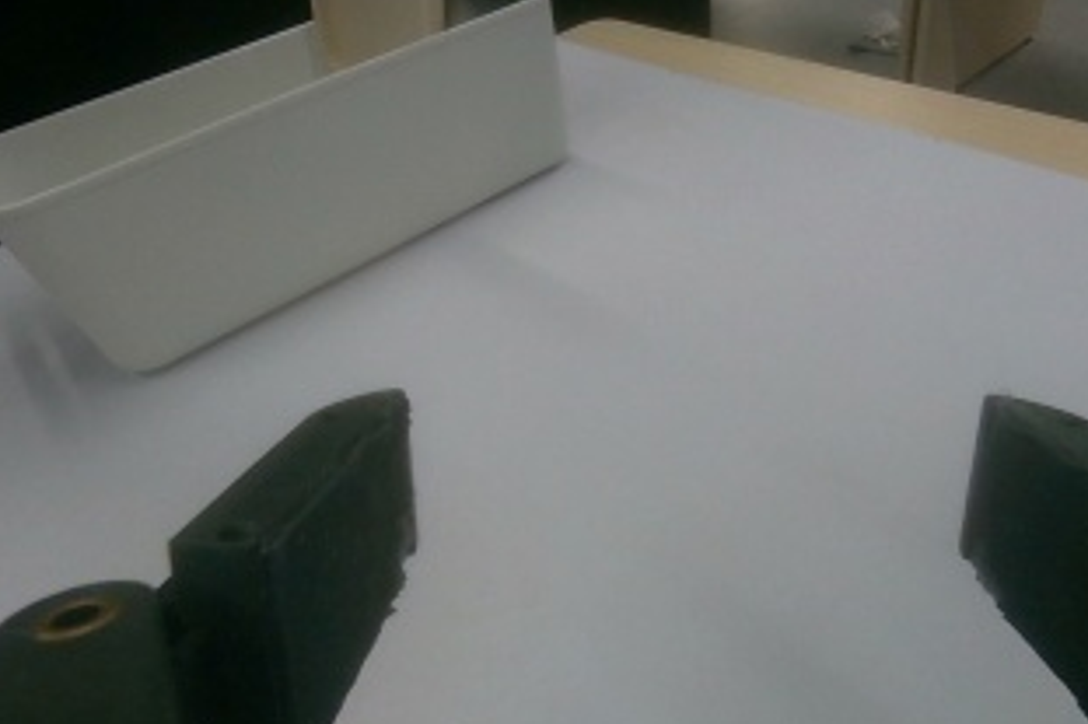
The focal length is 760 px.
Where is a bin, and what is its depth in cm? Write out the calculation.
Pixel: (281, 155)
Edge pixels: (29, 268), (556, 78)
Apparent size = √((556 − 29)² + (268 − 78)²) = 560 px
Physical size ≈ 25.9 cm
Distance = focal length × physical size / apparent size = 760 × 25.9 / 560 = 35.1 cm
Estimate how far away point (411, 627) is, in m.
0.238
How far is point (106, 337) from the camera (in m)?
0.334
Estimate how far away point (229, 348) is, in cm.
36.2
